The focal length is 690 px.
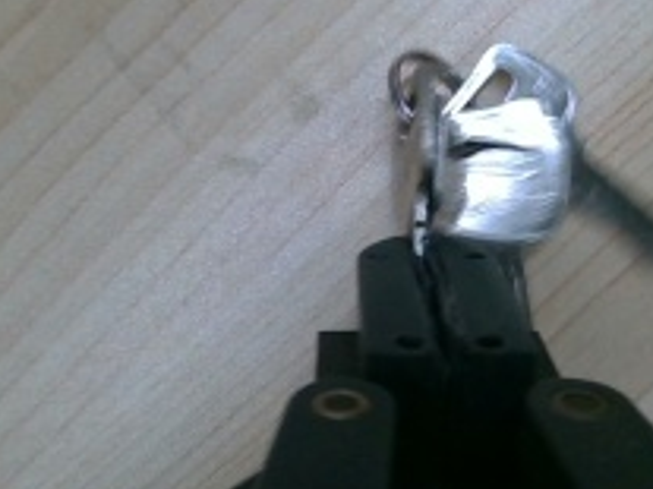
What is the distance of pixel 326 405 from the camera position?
0.238 feet

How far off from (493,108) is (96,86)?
2.95 inches

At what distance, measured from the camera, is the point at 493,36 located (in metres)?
0.13

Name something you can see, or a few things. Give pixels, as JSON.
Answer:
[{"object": "ring", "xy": [395, 86]}]

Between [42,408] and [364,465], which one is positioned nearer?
[364,465]

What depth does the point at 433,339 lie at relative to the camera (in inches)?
3.20

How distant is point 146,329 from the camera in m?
0.13

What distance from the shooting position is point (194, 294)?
127 mm

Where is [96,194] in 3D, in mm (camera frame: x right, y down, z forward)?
(-43, -9, 129)

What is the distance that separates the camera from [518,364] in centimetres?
7.7

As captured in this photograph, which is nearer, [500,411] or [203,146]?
[500,411]

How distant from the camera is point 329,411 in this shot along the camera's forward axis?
0.236 ft

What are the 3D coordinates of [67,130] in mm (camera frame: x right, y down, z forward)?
(-49, -21, 131)

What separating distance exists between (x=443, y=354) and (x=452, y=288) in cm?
1.1

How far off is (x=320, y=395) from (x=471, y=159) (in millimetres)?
44

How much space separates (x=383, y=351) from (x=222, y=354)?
0.06m

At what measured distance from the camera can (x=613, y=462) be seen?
0.06 m

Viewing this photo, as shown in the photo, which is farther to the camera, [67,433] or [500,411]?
[67,433]
